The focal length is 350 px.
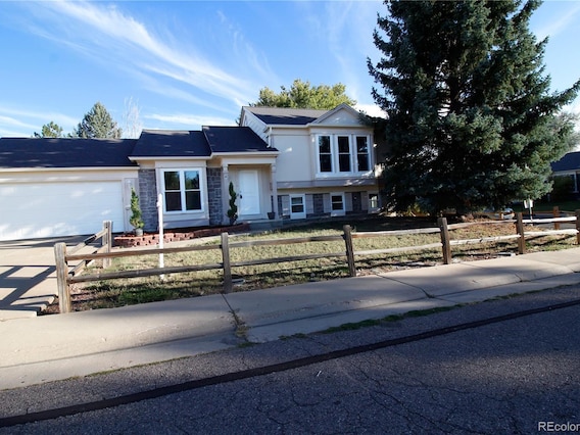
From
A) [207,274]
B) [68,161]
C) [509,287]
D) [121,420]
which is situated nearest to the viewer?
[121,420]

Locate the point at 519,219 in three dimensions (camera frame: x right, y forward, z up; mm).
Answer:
(5812, 9173, -40)

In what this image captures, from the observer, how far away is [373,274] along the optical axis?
7.55m

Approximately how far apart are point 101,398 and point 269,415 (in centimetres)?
156

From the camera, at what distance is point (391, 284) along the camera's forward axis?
6.53 metres

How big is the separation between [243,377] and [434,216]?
43.2 ft

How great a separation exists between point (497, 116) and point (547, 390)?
11932mm

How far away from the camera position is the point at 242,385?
3228 mm

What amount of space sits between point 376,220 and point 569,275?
8660mm

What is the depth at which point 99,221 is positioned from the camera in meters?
14.8

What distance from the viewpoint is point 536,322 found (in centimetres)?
457

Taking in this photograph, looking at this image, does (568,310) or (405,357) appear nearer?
(405,357)

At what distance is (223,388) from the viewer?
3.19 metres

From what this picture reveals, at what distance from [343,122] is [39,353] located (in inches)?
606

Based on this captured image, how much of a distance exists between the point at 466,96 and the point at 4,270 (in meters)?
15.4

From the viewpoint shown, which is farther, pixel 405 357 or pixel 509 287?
pixel 509 287

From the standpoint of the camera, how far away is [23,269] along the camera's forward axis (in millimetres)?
8315

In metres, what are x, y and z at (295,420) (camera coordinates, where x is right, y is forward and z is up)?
(0.04, 2.66, -1.53)

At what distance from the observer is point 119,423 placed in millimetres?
2693

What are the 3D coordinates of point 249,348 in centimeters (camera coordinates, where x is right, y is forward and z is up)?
(-48, 413, -154)

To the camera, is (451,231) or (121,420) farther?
(451,231)

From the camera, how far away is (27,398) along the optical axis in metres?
3.14

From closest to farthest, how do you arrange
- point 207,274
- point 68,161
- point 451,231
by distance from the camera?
point 207,274, point 451,231, point 68,161
